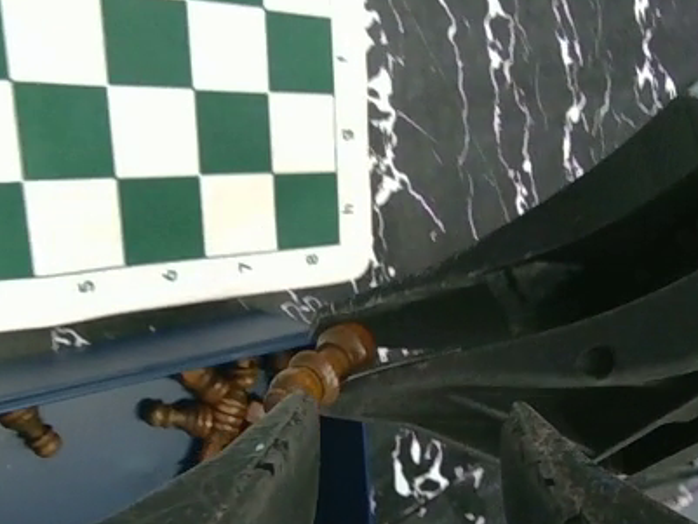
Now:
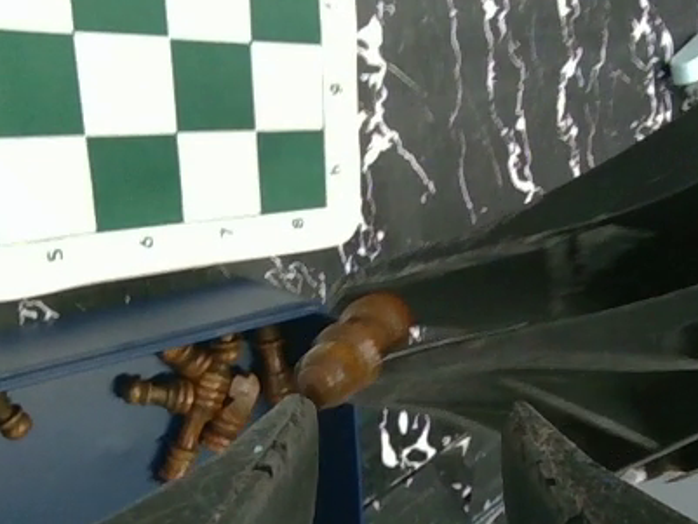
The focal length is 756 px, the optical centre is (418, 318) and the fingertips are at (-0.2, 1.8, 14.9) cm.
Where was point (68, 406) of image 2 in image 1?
[95, 427]
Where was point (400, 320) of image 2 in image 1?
[363, 346]
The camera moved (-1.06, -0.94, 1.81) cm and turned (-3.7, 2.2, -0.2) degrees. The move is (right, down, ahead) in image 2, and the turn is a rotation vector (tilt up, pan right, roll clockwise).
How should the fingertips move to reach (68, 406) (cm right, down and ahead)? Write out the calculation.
In image 1: (95, 427)
Lens distortion: small
Corrected for the turn = (95, 427) rotated by (3.7, -2.2, 0.2) degrees = (62, 378)
Shift in y = 378 - 406 = -28 px
Pixels from centre = 378 - 318 = 60 px
Depth = (focal length * move down - pixels from centre * move ahead) / shift = (756 * (-0.94) - 60 * 1.81) / (-28) = (-710.64 - 108.6) / (-28) = -819.24 / (-28) = 29.3 cm
Right of the camera = (x - centre x) * depth / focal length = (68 - 418) * 29.3 / 756 = -13.6 cm
Down from the camera = (y - centre y) * depth / focal length = (406 - 318) * 29.3 / 756 = 3.4 cm
From the fingertips = (right, down, depth) - fingertips = (-13.6, 3.4, 29.3) - (-0.2, 1.8, 14.9) = (-13.4, 1.6, 14.4) cm
Would closing now pinch that exact spot? no
